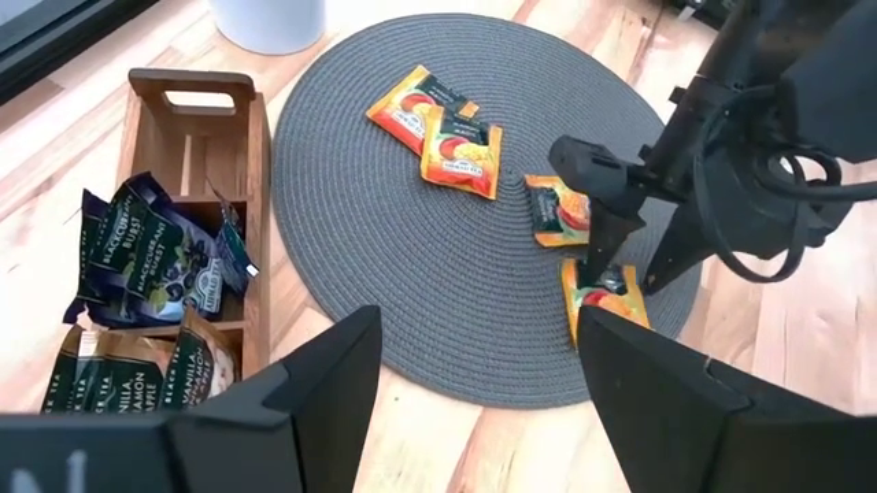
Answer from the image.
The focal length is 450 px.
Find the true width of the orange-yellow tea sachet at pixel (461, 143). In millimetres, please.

Probably around 63 mm.

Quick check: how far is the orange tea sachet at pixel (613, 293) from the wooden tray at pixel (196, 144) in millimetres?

Estimated: 319 mm.

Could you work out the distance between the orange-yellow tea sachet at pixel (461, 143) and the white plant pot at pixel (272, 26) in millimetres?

approx 174 mm

